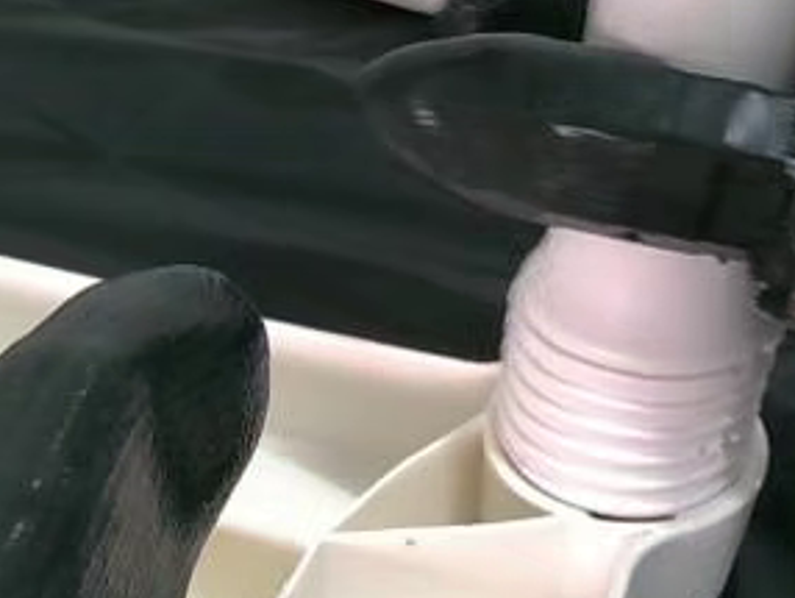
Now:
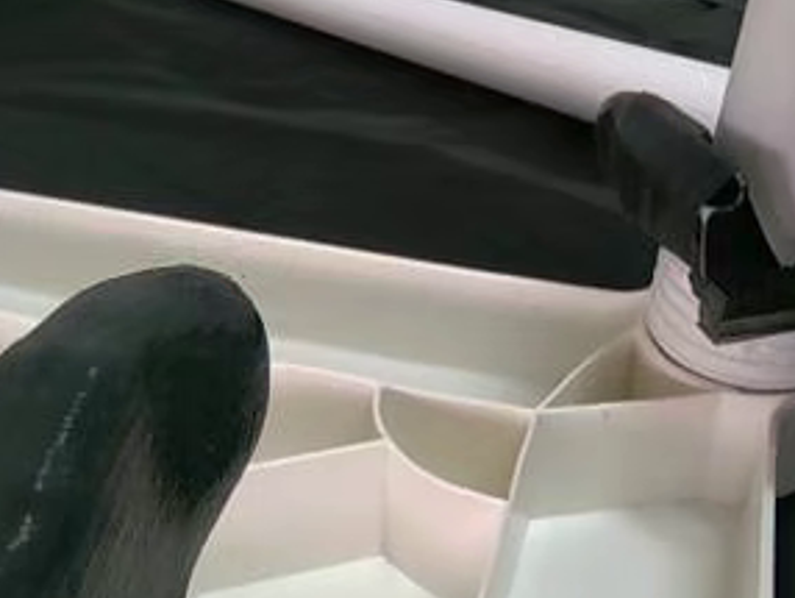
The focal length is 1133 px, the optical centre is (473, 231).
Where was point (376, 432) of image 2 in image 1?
hidden
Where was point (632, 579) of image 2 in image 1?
hidden
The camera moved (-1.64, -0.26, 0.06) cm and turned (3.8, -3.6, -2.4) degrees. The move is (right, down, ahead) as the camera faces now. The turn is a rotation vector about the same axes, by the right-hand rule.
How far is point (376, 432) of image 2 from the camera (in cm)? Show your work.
Same point in image 1: hidden, so can't triangulate
Estimated depth ≈ 25.1 cm
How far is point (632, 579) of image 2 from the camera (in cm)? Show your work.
Same point in image 1: hidden, so can't triangulate
Estimated depth ≈ 24.6 cm
